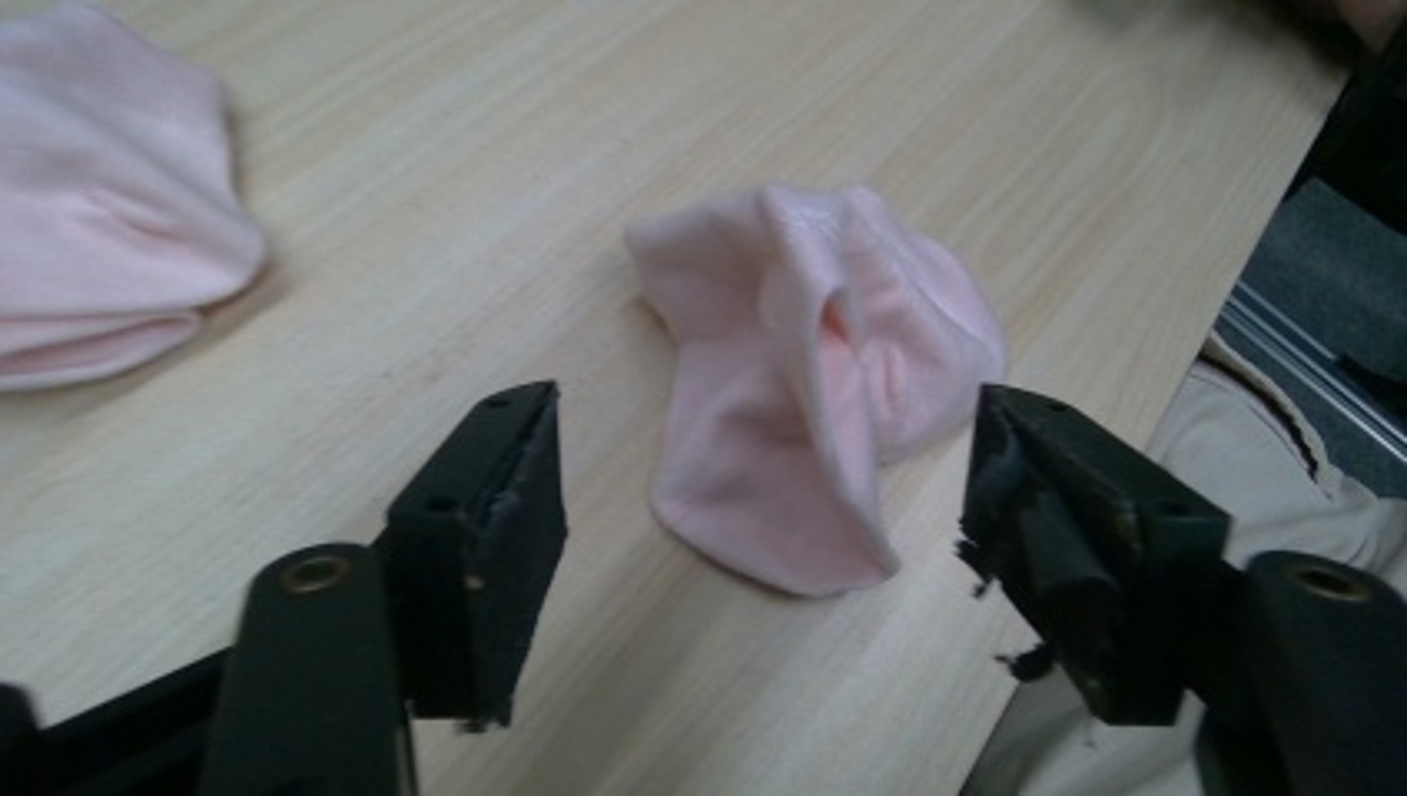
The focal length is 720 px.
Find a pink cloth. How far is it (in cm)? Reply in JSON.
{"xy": [758, 270], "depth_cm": 14.5}
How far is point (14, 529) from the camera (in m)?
0.14
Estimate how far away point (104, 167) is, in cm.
16.2
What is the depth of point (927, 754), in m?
0.15
